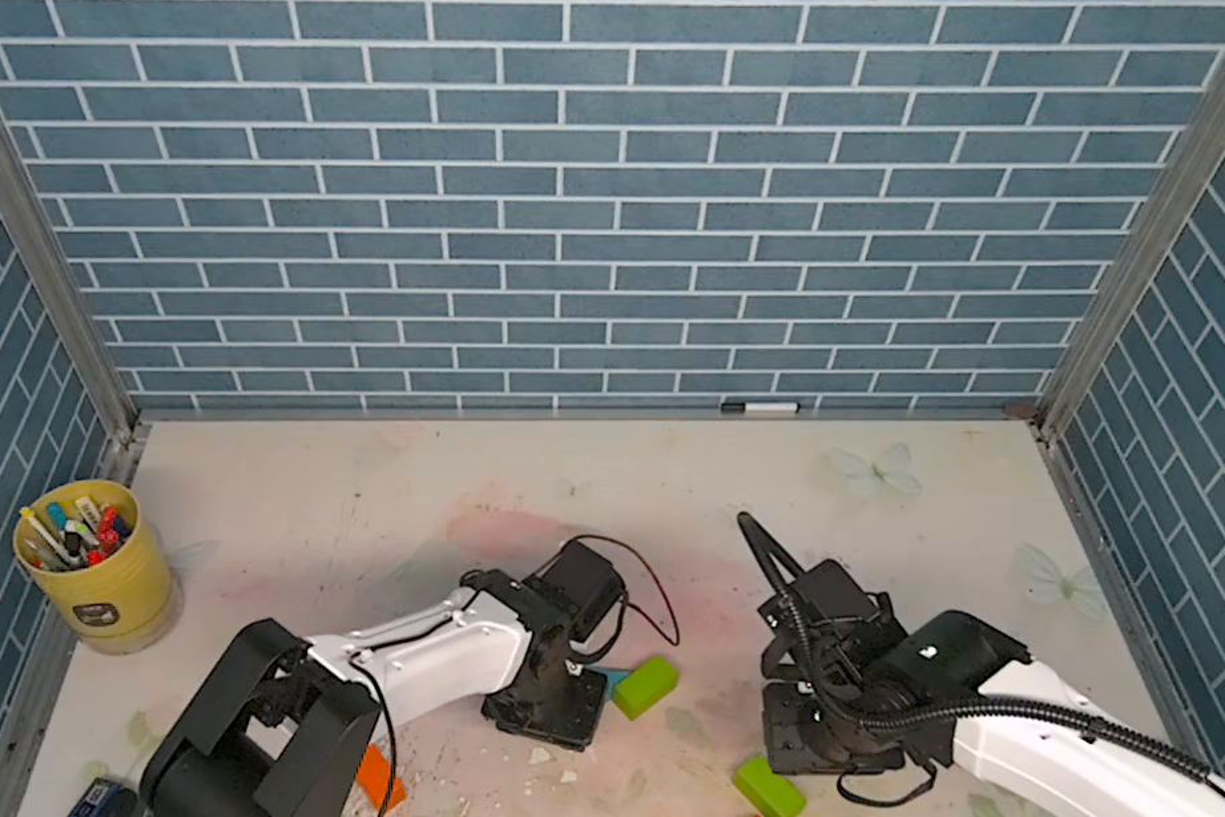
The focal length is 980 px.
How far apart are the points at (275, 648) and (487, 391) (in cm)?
75.1
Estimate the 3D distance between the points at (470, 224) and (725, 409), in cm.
42.0
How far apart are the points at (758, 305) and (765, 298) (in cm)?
1.2
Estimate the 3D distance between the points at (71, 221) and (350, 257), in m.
0.298
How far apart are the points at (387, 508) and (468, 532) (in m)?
0.103
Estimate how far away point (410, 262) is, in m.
1.099
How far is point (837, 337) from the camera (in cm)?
118.1
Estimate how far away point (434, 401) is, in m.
1.269
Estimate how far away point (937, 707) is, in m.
0.557
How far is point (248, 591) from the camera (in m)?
1.070
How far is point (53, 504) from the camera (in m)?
0.959
